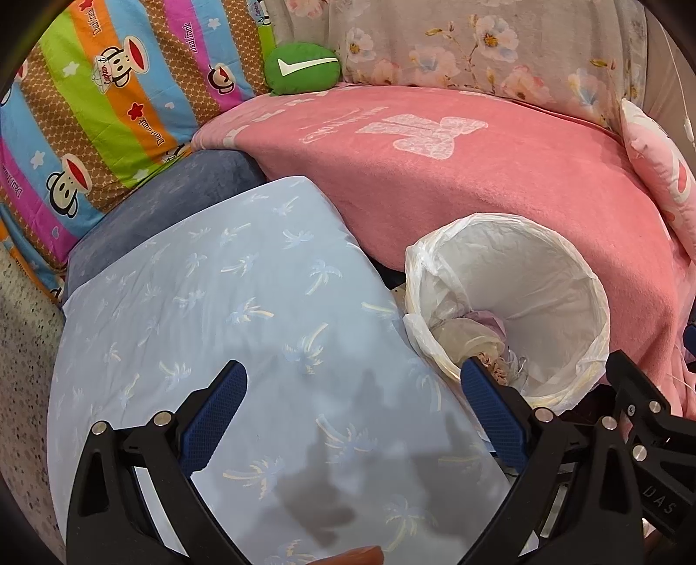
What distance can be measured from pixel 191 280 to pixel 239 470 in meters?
0.27

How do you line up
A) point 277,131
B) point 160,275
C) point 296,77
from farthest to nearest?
point 296,77 > point 277,131 > point 160,275

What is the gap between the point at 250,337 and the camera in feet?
0.86

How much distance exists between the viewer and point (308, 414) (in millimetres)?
203

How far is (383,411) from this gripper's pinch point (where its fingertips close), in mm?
99

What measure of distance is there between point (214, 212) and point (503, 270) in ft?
1.68

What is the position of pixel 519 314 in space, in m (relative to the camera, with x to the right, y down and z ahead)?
(0.272, 0.051, 0.378)

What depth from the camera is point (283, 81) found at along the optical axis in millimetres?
920

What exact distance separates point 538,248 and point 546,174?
0.519 ft

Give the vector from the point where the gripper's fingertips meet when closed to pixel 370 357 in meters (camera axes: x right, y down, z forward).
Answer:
(0.015, 0.030, 0.101)

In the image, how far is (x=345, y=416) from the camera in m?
0.20

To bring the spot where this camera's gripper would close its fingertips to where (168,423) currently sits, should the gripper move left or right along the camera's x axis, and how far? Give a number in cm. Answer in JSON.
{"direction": "left", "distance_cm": 5.8}

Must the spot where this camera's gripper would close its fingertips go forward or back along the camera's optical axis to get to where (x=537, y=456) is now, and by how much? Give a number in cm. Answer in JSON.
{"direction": "back", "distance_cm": 8.3}

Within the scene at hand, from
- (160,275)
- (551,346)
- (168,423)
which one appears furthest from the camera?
(160,275)

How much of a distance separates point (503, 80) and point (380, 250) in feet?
2.54

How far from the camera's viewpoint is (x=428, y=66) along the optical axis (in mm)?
728

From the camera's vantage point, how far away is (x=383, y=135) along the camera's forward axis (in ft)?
1.47

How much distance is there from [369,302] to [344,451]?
14.7cm

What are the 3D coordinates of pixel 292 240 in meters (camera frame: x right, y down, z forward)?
(-0.084, -0.058, 0.352)

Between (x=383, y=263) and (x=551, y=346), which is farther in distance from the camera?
(x=383, y=263)

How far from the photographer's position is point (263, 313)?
10.96 inches

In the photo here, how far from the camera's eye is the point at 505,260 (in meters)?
0.34

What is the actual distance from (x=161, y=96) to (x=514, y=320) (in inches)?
48.92

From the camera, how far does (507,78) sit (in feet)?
1.91

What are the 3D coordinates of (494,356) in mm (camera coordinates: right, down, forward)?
(205, 105, 341)

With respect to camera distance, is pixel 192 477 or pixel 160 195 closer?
pixel 192 477

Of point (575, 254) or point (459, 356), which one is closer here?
point (575, 254)
